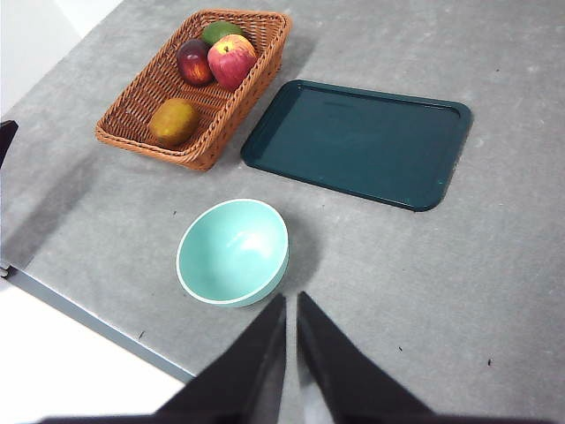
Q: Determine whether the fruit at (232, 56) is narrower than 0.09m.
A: yes
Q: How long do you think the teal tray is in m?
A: close to 0.267m
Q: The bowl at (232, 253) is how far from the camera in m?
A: 0.464m or so.
